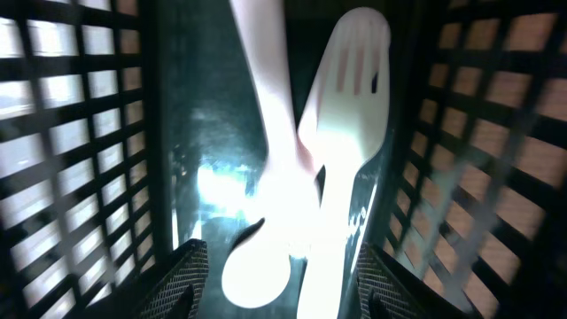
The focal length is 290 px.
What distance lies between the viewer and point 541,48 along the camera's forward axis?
0.062m

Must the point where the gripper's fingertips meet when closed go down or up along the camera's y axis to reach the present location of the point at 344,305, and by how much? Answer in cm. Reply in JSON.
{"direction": "down", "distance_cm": 4.4}

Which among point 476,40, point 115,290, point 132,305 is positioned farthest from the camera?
point 115,290

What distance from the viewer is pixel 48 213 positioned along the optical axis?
0.073m

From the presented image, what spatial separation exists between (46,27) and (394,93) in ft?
0.373

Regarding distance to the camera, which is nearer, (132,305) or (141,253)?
(132,305)

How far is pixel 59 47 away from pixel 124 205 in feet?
0.190

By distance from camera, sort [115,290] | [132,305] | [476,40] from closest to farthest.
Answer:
[132,305], [476,40], [115,290]

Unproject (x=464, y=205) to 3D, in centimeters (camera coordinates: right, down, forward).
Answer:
(5.2, 1.3, 8.0)

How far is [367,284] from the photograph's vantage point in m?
0.087

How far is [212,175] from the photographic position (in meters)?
0.136

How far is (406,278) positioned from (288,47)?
0.089 m

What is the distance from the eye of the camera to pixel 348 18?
0.328 feet

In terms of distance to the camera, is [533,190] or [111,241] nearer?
[533,190]

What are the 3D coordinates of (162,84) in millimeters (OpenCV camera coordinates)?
(-50, -31, 121)

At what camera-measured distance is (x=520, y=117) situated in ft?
0.213

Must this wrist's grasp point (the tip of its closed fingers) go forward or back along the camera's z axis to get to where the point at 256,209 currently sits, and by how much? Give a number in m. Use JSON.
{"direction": "forward", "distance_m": 0.045}

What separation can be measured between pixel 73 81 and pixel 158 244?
90 millimetres

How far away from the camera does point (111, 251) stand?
0.102 m

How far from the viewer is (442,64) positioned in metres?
0.095

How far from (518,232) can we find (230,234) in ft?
0.379

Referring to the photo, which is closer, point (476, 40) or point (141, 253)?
point (476, 40)

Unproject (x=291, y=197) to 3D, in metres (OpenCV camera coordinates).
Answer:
(0.004, 0.016, 0.120)

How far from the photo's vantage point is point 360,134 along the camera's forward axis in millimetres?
111

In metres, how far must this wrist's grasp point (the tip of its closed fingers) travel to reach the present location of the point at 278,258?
0.044

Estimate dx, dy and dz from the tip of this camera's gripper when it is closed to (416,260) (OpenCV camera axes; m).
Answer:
(0.048, 0.001, 0.006)

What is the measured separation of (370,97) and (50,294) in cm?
11.7
